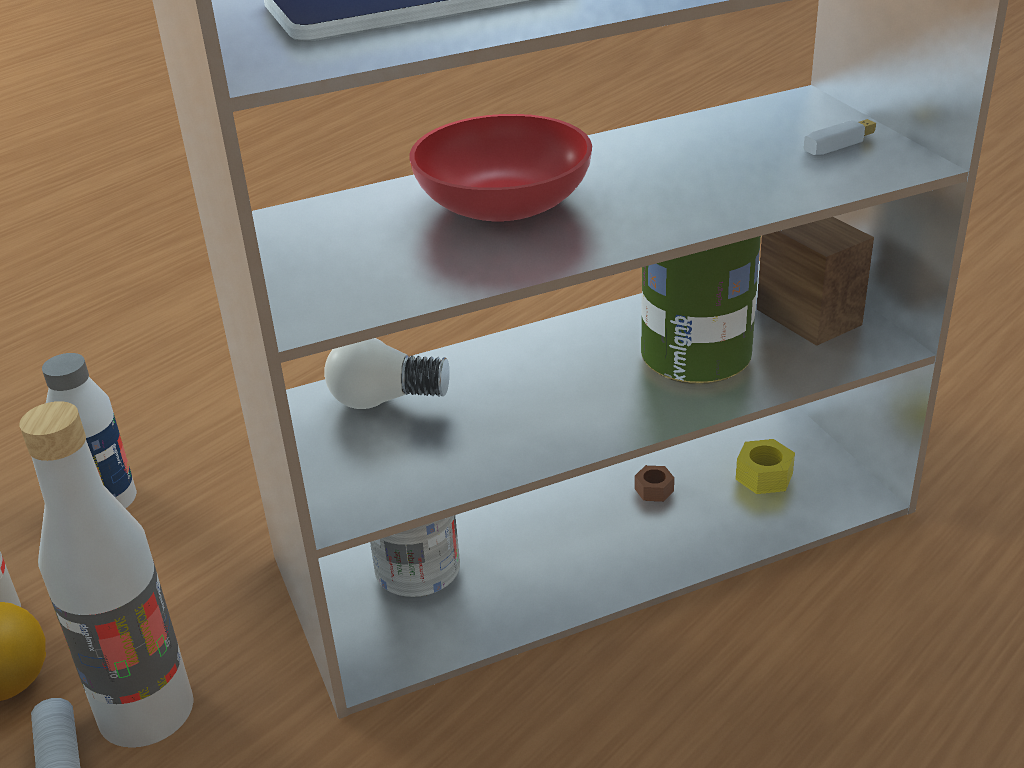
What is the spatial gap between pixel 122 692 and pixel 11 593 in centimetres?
16.7

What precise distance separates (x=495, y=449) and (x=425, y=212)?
151mm

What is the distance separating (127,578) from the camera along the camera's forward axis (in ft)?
2.25

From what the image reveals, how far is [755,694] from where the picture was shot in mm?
761

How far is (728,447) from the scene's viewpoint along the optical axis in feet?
3.14

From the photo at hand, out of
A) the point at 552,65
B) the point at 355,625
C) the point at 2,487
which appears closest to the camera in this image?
the point at 355,625

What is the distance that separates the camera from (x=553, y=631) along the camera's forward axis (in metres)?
0.81

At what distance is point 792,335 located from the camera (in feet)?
2.76

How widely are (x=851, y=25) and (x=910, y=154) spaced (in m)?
0.10

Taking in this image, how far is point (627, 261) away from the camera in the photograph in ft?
2.19

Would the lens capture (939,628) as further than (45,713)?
Yes

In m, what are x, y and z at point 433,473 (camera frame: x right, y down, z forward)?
(-0.047, 0.054, 0.735)

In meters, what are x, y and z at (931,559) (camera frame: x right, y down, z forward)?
(0.293, 0.123, 0.851)

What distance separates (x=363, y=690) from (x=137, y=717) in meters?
0.14

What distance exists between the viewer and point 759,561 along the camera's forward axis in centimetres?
85.0

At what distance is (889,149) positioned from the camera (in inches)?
30.18

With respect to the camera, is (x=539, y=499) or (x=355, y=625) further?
(x=539, y=499)
